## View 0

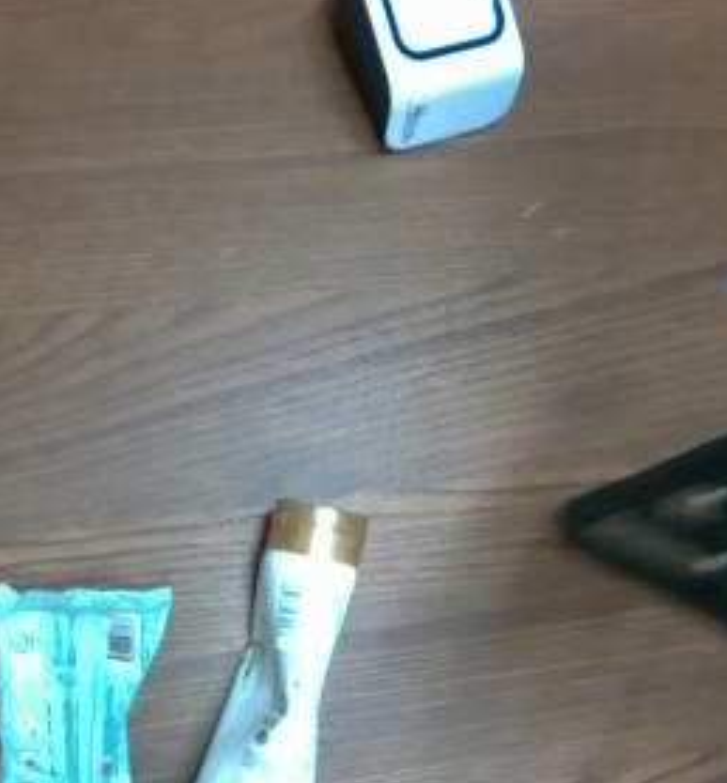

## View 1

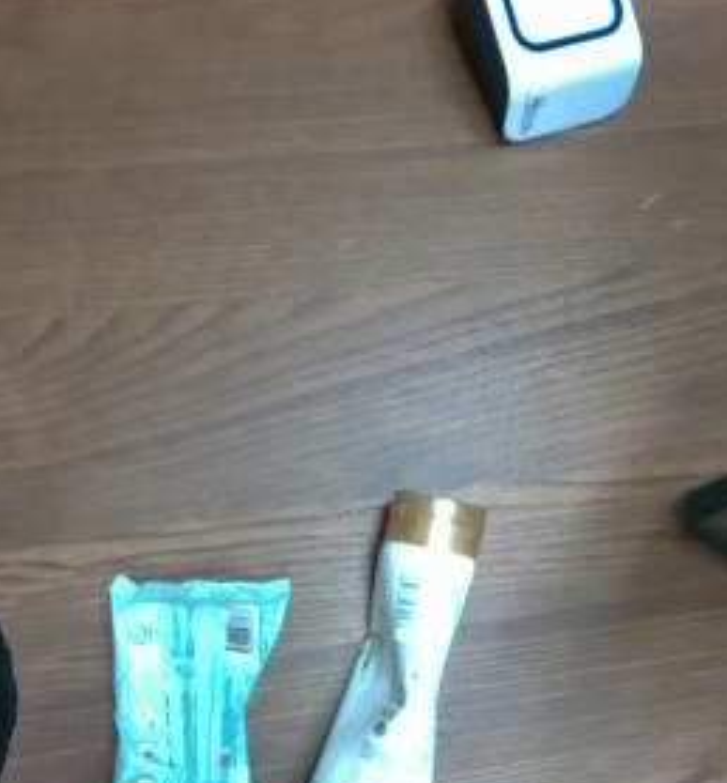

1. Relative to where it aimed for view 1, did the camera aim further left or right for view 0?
right
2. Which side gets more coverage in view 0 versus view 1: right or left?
right
